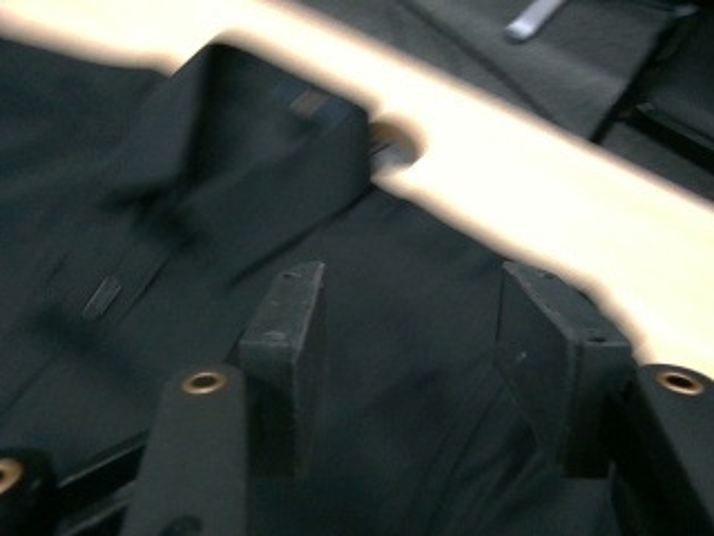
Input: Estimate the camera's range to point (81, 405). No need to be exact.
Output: 211 mm
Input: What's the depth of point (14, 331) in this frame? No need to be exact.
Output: 226 mm
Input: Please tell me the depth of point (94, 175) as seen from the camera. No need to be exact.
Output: 276 mm
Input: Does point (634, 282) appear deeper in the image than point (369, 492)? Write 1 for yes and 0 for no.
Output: 1
